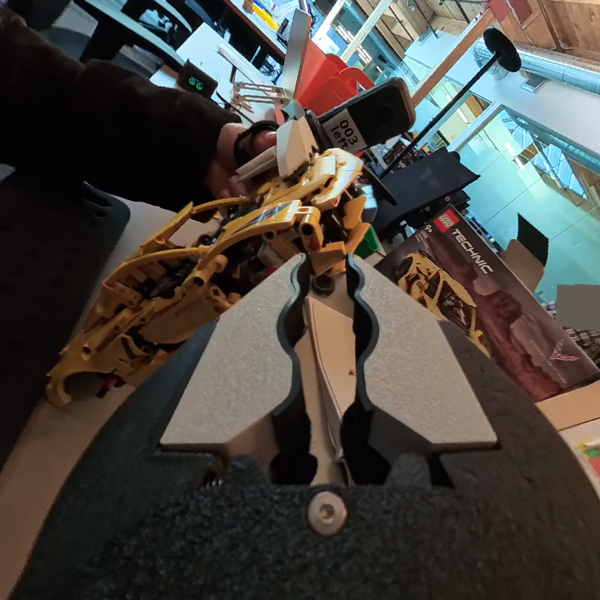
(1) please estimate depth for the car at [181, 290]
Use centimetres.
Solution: 18.3 cm
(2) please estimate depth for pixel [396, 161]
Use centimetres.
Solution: 289.3 cm
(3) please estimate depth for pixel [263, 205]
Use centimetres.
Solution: 19.6 cm
